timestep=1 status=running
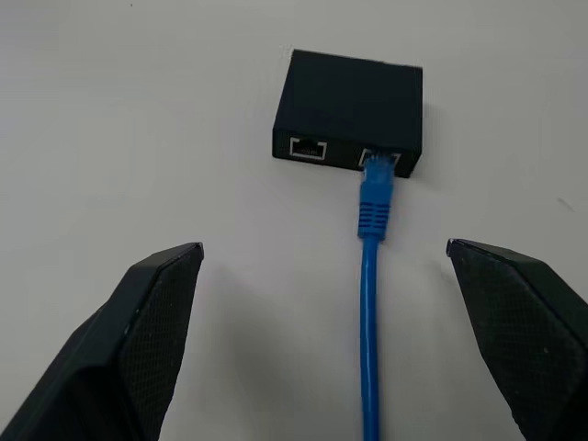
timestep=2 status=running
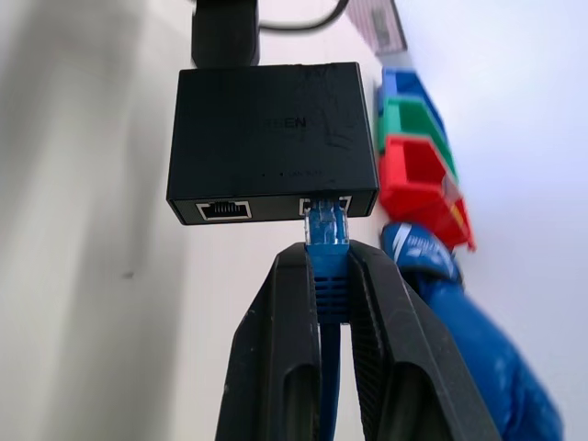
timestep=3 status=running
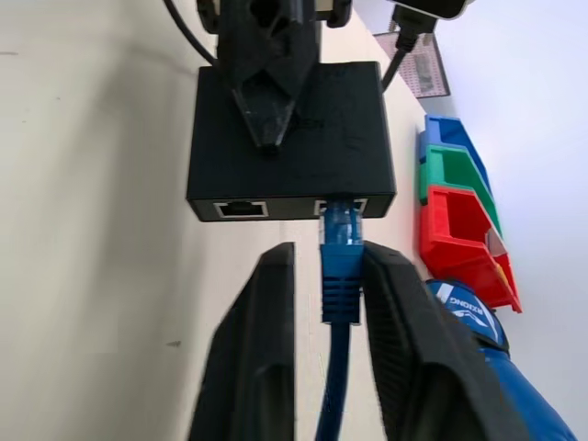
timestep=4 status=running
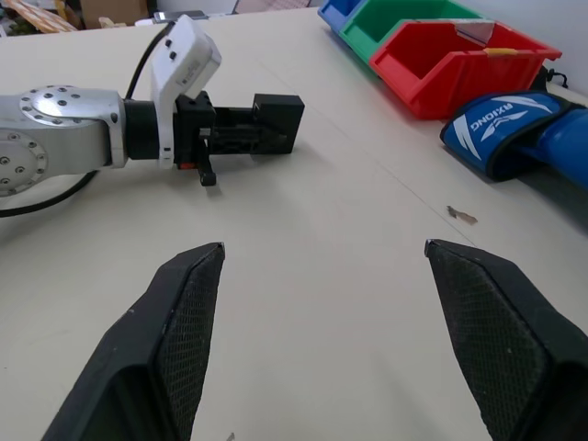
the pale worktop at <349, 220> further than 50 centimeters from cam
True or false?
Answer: False.
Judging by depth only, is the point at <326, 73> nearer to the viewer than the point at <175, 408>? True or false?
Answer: False.
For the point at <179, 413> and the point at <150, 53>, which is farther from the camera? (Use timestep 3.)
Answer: The point at <150, 53>.
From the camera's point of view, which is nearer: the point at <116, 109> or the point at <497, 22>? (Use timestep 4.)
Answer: The point at <116, 109>.
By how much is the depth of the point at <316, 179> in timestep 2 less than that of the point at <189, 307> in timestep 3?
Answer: 9.2 centimeters.
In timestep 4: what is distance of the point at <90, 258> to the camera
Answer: Roughly 25.5 centimeters.
